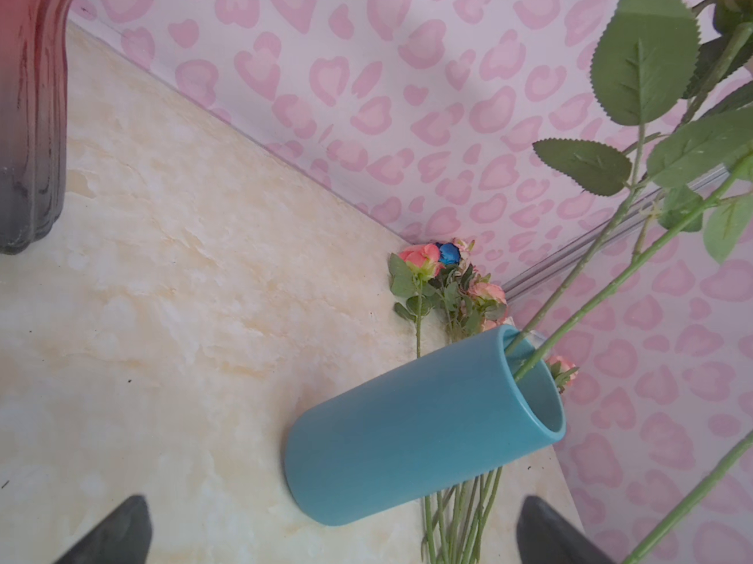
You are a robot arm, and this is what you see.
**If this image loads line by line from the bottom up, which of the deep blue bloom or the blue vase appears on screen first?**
The blue vase

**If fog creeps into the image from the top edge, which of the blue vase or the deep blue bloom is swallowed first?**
The deep blue bloom

